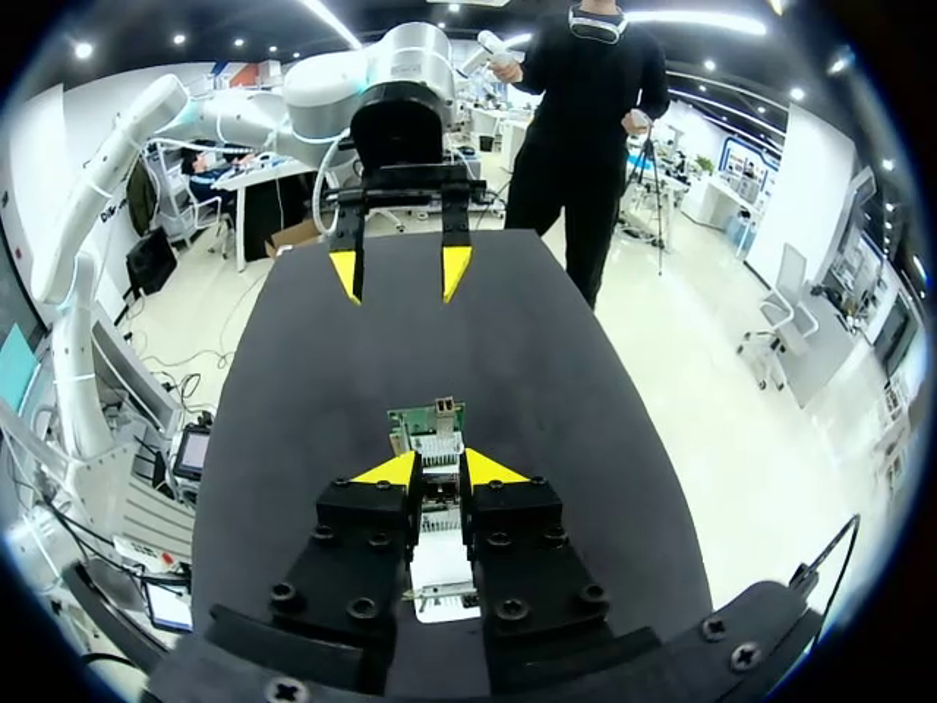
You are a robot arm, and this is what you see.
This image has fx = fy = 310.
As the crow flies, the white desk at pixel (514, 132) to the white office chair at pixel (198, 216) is 3.66 metres.
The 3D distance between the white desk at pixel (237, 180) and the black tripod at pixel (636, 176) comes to 2.93 metres.
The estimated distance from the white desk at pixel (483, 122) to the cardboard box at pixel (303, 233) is 4.14 metres.
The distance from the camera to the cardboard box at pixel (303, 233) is 1.99 metres.
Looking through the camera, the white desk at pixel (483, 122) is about 4.33 metres away.
